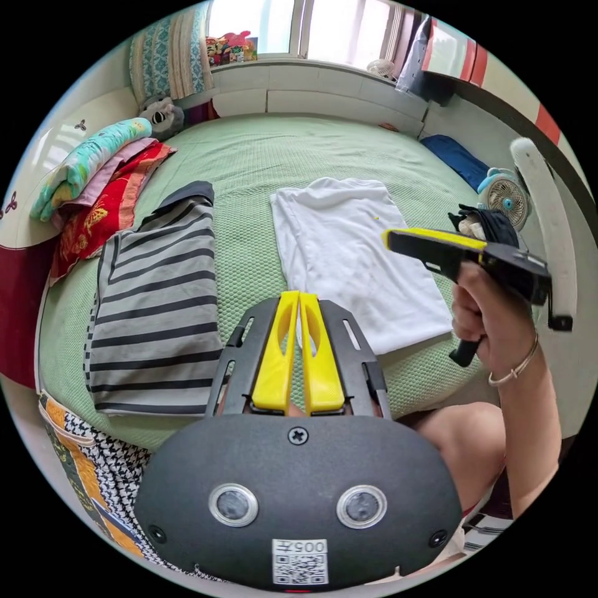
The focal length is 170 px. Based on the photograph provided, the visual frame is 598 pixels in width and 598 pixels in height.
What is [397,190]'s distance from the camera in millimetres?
465

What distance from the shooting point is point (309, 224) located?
0.359 metres

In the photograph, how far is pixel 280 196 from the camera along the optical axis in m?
0.382

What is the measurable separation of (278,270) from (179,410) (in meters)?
0.289

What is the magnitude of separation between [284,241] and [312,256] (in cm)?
6.5

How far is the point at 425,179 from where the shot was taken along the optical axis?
21.82 inches

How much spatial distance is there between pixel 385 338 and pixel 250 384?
0.273 m

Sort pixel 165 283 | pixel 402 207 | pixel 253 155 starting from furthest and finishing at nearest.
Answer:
1. pixel 253 155
2. pixel 402 207
3. pixel 165 283

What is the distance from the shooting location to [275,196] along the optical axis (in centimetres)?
38.3

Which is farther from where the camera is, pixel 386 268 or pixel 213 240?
pixel 386 268

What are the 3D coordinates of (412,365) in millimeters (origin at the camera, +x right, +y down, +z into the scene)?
(204, 115, 271)

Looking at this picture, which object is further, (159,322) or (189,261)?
(189,261)

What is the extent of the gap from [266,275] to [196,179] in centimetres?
47.6

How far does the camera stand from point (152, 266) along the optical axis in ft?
0.772

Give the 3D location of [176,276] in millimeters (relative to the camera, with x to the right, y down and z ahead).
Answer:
(-197, -41, 235)

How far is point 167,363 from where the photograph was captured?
0.205m

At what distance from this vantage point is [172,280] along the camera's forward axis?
0.232 metres

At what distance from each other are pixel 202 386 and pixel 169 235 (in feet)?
0.903

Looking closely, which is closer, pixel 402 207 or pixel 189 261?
pixel 189 261

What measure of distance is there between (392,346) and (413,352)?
5.4 cm

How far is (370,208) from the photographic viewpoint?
0.388 metres

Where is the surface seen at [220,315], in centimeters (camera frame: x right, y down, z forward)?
(-13.6, 2.2, 27.8)

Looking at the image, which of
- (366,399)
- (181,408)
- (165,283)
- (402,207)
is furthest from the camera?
(402,207)
